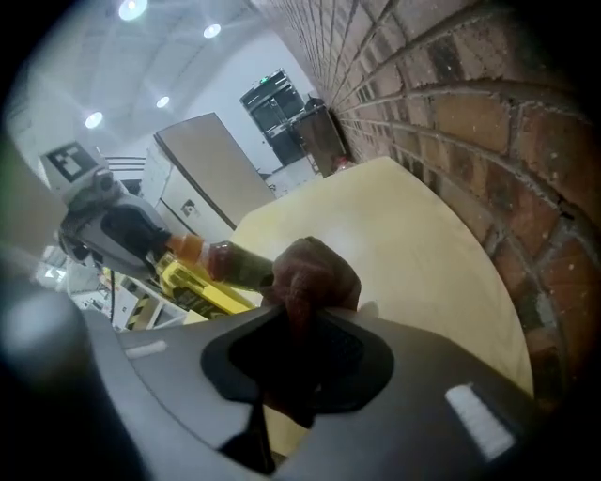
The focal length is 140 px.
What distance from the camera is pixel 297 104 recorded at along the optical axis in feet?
12.00

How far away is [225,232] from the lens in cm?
170.9

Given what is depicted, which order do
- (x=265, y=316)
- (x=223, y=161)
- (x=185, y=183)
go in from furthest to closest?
1. (x=223, y=161)
2. (x=185, y=183)
3. (x=265, y=316)

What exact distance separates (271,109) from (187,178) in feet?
14.88

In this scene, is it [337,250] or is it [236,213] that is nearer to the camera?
[337,250]

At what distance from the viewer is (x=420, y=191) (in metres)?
0.20

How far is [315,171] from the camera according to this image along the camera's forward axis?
10.005ft

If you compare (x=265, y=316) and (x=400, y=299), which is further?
(x=400, y=299)

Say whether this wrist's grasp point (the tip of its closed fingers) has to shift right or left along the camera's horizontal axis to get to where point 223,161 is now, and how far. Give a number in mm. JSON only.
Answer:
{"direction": "left", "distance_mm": 943}

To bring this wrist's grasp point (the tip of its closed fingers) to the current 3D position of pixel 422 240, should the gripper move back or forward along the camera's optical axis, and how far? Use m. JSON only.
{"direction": "forward", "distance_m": 0.044}

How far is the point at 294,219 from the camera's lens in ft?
1.16

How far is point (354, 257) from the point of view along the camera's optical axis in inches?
7.47

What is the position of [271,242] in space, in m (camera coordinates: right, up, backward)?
(-0.066, -0.020, -0.329)

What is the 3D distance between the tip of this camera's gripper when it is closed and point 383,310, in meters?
0.10

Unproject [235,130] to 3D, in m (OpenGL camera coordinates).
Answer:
(-2.322, 3.743, -4.163)

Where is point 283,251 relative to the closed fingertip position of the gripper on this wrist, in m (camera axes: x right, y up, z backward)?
(-0.027, 0.018, -0.177)

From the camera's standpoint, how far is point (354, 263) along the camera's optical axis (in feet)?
0.60

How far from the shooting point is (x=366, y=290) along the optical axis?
0.15 meters

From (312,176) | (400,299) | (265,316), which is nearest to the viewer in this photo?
(265,316)

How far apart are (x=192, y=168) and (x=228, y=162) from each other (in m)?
0.48

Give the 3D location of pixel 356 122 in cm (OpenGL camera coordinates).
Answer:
(31.1, 61.4, -63.1)

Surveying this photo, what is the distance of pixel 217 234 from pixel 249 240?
169.4 cm

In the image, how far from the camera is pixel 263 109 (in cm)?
386.9

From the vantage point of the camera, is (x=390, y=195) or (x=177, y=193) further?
(x=177, y=193)

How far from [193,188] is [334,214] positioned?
1.61m

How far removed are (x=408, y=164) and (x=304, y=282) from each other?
1.240 ft

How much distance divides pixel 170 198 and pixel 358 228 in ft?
7.37
